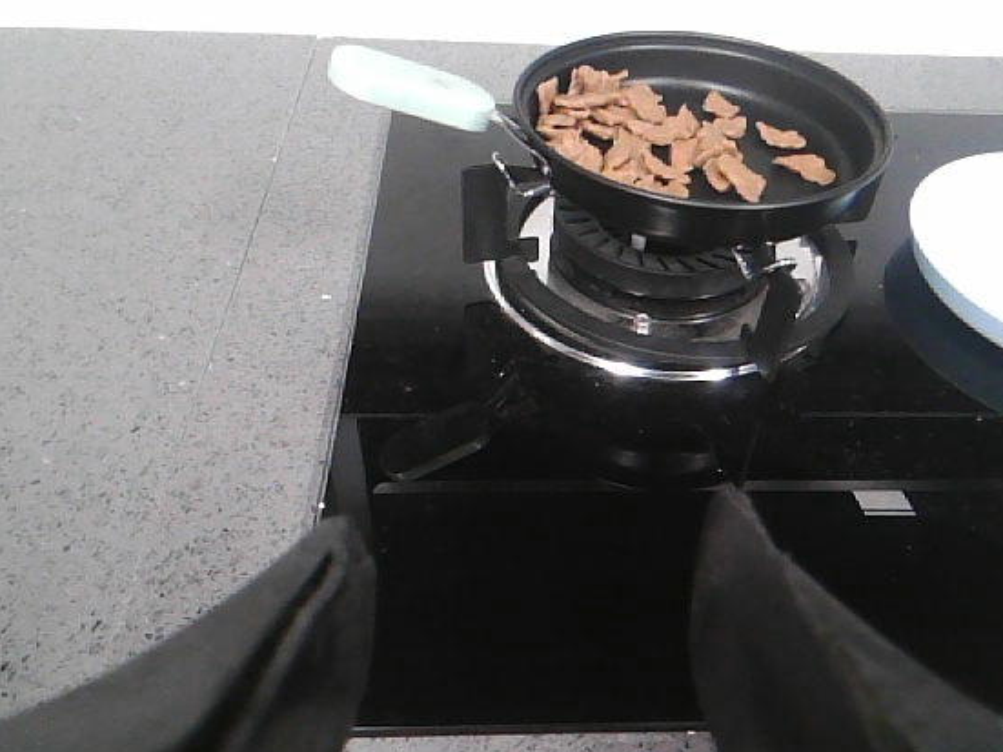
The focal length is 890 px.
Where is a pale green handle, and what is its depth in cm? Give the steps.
Pixel: (374, 77)
Endpoints: (330, 63), (492, 113)
Span in the image = √((492 - 330)² + (113 - 63)²) = 170 px
Real span ≈ 6.3 cm
Depth = focal length × real span / span in the image = 890 × 6.3 / 170 = 33.0 cm
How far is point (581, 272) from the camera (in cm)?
41.0
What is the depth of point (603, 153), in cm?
40.7
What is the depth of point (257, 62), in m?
0.60
